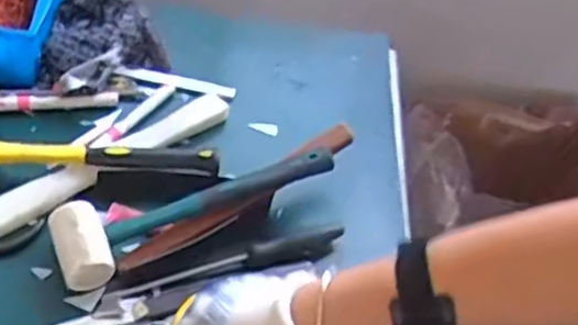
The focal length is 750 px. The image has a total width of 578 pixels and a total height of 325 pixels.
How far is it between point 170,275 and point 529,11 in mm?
1253

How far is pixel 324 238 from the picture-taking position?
2.607 ft

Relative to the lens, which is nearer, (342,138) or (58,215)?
(58,215)

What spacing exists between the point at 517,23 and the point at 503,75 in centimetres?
17.0

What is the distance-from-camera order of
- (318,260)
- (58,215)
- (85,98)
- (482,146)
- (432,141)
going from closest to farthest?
1. (58,215)
2. (318,260)
3. (85,98)
4. (432,141)
5. (482,146)

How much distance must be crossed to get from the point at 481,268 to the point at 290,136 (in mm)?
470

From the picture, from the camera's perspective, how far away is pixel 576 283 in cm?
42.3

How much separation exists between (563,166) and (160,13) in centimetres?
92.1

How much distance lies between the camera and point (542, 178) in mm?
1622

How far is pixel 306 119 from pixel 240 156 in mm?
101

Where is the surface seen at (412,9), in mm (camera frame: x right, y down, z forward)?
(274, -347, 1796)

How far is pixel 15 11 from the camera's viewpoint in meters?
0.88

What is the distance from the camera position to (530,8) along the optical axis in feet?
5.60

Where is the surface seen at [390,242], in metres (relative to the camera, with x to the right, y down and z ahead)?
(0.105, 0.085, 0.813)

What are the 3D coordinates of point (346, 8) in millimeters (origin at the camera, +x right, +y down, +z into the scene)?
(131, -368, 1860)

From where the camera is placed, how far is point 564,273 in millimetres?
425

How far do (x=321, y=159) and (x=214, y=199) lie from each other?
0.381 ft

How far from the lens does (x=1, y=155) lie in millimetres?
745

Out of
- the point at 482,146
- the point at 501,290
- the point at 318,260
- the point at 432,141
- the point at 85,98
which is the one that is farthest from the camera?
the point at 482,146

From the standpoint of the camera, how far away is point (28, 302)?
26.39 inches

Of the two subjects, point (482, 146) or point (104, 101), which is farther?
point (482, 146)

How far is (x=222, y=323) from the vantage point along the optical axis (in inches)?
20.20

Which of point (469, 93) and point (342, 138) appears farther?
point (469, 93)
